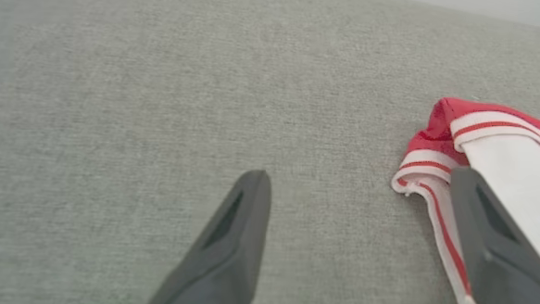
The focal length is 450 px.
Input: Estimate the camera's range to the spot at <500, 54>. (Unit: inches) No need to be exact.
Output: ~13 in
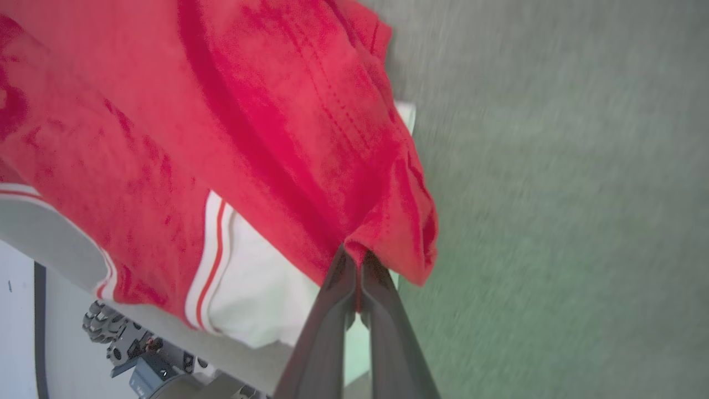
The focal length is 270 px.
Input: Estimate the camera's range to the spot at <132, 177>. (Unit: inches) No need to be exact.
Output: ~7 in
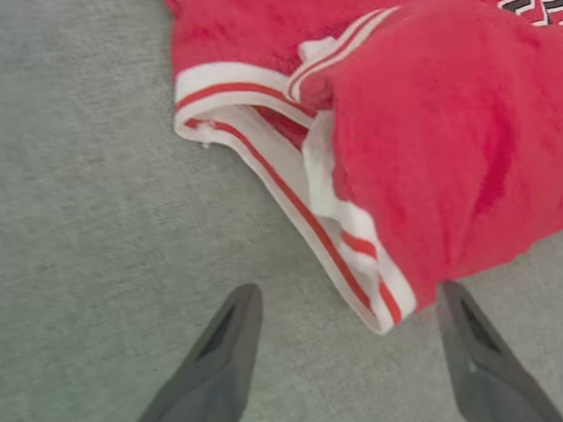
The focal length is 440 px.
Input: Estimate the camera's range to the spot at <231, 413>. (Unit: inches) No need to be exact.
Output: ~3 in
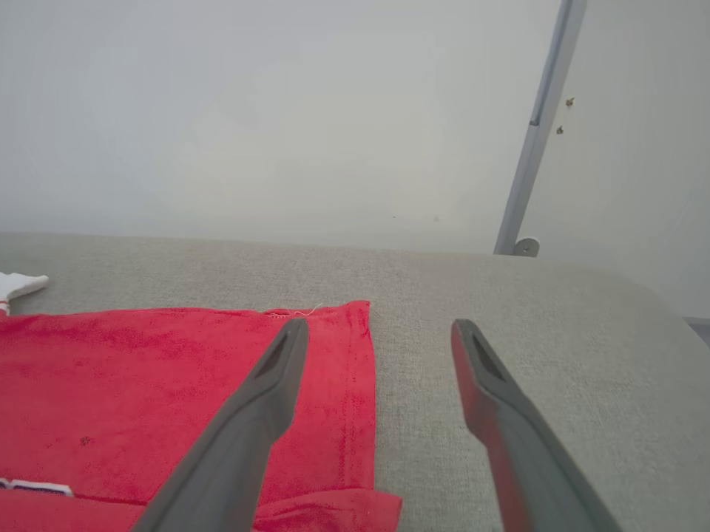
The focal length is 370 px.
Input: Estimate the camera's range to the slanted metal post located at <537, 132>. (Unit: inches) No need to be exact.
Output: ~20 in
